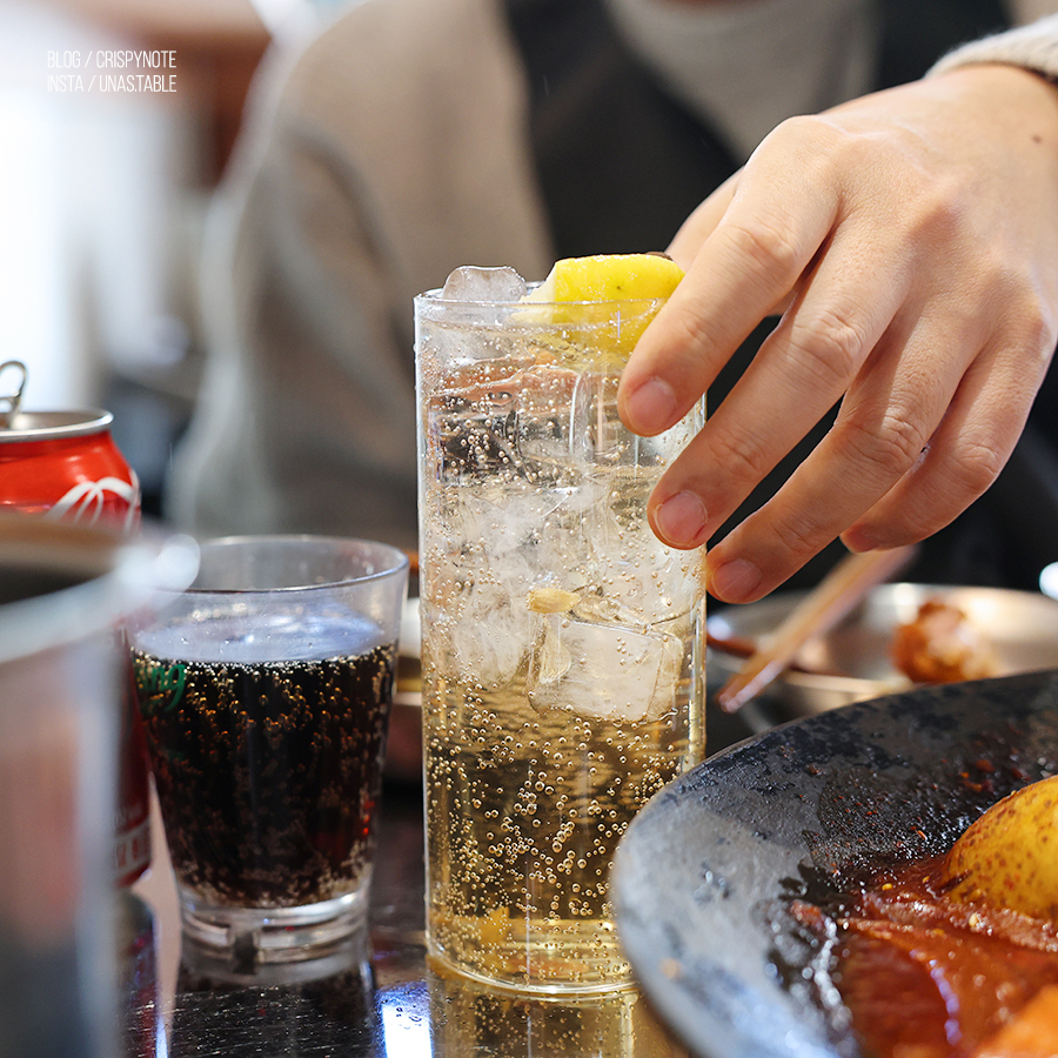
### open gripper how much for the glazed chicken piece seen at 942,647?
approx. 3.3 cm

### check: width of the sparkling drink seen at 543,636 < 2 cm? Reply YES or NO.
NO

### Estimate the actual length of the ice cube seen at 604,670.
approx. 3.0 cm

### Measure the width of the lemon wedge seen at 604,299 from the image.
approx. 2.3 cm

